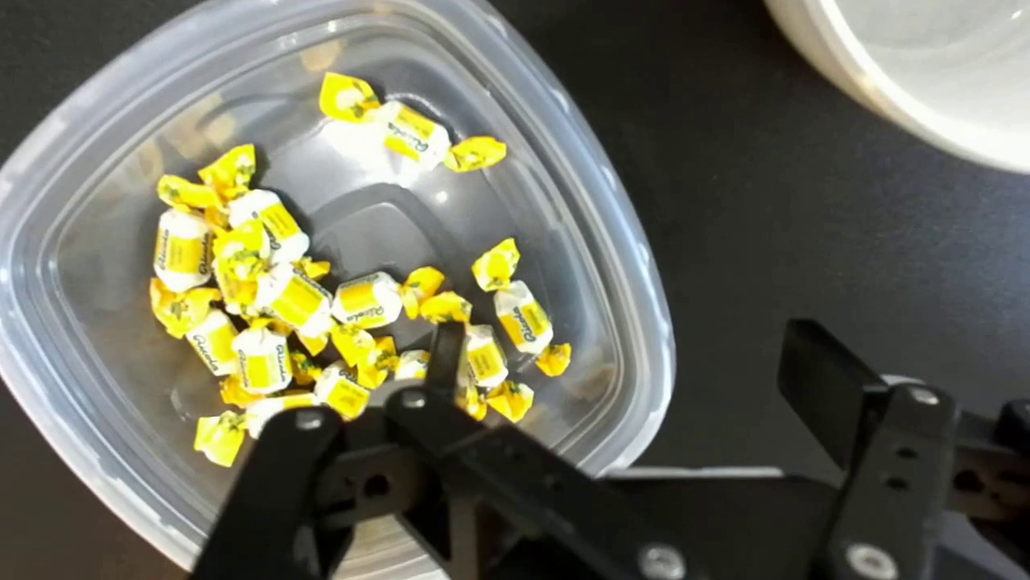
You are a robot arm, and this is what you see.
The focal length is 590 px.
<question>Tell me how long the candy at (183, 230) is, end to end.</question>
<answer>It's 0.028 m long.</answer>
